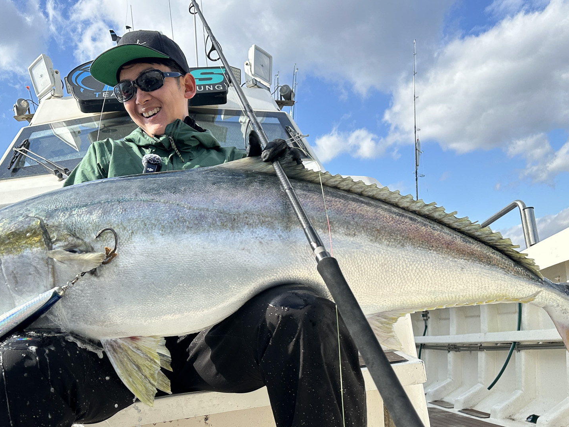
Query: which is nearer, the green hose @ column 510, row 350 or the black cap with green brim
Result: The closer one is the black cap with green brim.
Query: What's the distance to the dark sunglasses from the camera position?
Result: 1.25 m, roughly.
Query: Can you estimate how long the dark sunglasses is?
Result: That's around 0.14 m.
